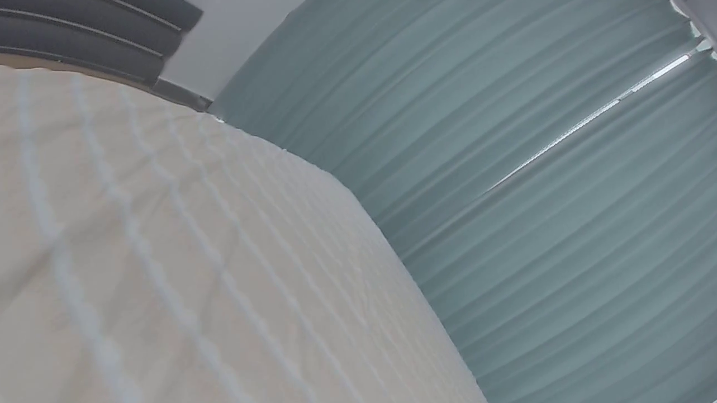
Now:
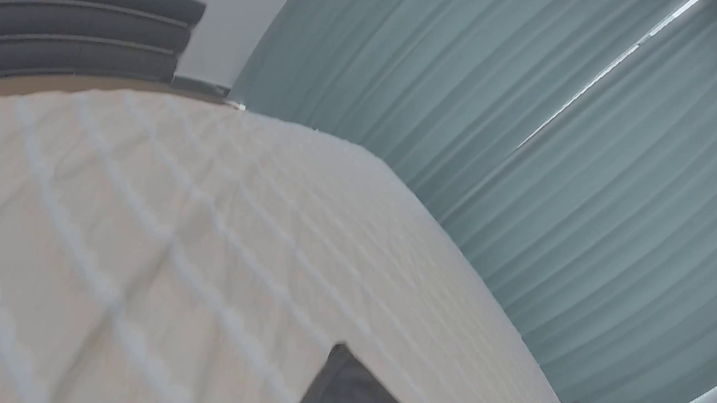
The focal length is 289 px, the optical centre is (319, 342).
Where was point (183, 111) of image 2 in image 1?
[134, 103]
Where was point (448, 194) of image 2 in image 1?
[414, 231]
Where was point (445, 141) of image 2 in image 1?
[417, 179]
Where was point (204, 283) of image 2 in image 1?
[87, 298]
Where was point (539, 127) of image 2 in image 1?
[511, 174]
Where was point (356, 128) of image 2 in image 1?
[330, 156]
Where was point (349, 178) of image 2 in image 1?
[310, 200]
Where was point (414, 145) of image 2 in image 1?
[385, 180]
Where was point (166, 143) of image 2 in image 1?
[99, 133]
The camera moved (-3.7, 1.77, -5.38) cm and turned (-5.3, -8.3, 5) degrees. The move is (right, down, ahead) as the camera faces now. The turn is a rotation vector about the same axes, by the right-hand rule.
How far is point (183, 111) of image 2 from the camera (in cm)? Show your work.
In image 1: (134, 103)
Lens distortion: too large to triangulate
Estimated depth ~ 34.8 cm
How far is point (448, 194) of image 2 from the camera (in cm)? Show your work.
In image 1: (414, 231)
Lens distortion: too large to triangulate
Estimated depth ~ 126.4 cm
